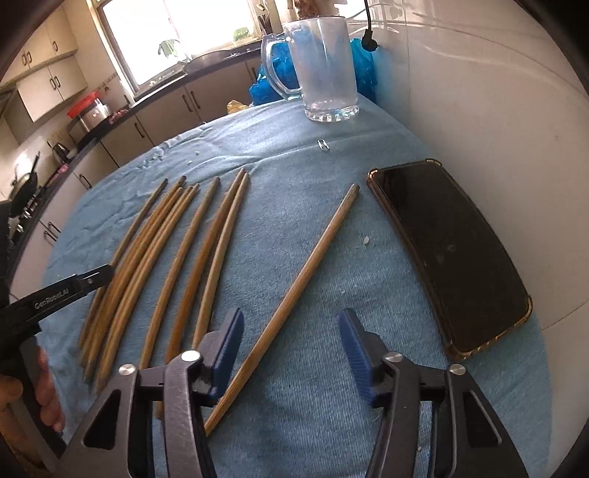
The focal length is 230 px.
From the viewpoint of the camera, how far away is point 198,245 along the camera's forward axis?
183 millimetres

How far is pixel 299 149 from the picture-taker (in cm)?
23.1

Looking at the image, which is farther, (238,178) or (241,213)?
(238,178)

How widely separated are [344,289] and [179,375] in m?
0.10

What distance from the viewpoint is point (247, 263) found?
162mm

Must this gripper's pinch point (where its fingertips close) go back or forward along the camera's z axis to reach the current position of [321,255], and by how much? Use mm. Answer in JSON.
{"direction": "forward", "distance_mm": 19}

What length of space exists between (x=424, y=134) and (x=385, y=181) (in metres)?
0.29

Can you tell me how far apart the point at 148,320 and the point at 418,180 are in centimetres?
24.9

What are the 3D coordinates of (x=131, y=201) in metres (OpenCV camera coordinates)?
(-0.231, -0.076, 0.265)

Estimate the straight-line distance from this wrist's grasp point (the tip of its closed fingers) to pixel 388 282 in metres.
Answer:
0.06

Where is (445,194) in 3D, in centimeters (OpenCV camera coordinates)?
(12.4, -4.8, 14.6)

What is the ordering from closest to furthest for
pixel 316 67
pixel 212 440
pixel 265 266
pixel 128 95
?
pixel 212 440 < pixel 265 266 < pixel 316 67 < pixel 128 95

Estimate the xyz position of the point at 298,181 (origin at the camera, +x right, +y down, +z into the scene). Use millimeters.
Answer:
(8, -66, 199)

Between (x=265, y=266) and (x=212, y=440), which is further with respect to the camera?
(x=265, y=266)

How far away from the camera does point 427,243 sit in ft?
0.43

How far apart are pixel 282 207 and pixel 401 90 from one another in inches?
15.99

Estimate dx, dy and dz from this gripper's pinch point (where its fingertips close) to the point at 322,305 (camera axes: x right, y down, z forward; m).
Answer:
(0.018, -0.005, 0.004)

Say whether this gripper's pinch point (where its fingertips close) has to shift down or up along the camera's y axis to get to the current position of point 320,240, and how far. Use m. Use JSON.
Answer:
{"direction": "up", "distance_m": 0.046}

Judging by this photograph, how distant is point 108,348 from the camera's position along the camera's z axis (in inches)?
5.49

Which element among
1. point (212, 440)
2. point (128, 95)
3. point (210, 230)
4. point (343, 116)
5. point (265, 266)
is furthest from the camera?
point (128, 95)

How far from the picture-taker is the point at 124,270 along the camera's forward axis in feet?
0.61

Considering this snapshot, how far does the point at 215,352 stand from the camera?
0.07m

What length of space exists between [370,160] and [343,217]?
8.3 cm

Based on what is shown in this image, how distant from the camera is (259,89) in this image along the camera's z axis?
0.50 meters

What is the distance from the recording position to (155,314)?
0.15m

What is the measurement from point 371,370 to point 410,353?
53 millimetres

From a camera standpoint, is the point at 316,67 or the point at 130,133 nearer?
the point at 316,67
